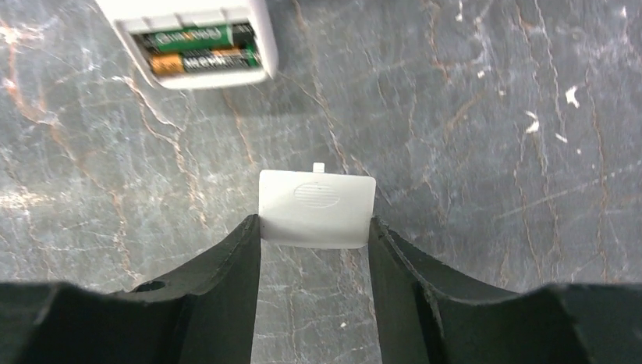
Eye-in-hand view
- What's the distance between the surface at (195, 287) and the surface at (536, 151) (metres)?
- 0.192 m
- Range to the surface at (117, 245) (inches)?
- 7.9 in
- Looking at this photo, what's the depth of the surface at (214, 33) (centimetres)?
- 11.8 cm
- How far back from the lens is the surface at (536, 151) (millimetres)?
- 188 mm
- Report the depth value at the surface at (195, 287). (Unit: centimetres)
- 7.3 cm
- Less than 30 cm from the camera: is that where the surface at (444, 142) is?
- Yes
